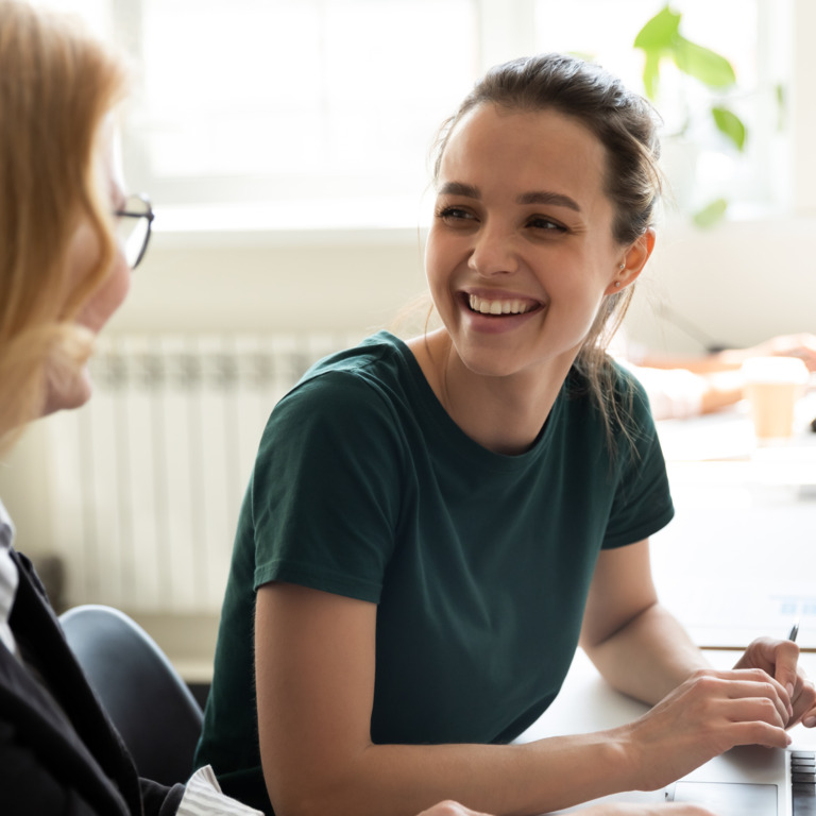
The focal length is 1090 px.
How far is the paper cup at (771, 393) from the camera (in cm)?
181.6
